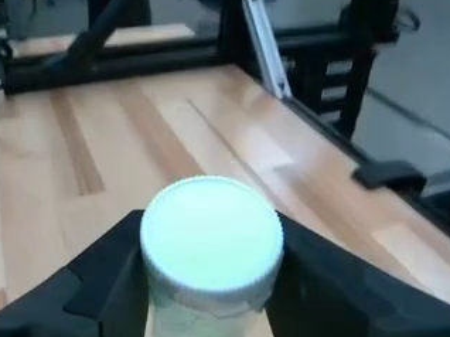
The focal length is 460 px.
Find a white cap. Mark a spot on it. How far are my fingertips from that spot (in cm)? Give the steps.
Where the fingertips would meet: pixel (208, 229), depth ≈ 11.0 cm
White cap: pixel (211, 225), depth ≈ 8.7 cm
Forward = object depth − fingertip depth = 8.7 − 11.0 = -2.3 cm
Right of the fingertips ≈ -0.2 cm
Down from the fingertips ≈ -0.5 cm
Straight-line distance = √(forward² + right² + down²) = √((-2.3)² + (-0.2)² + (-0.5)²) = 2.4 cm
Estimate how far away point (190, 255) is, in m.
0.082
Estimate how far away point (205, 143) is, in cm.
45.5
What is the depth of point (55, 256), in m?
0.325
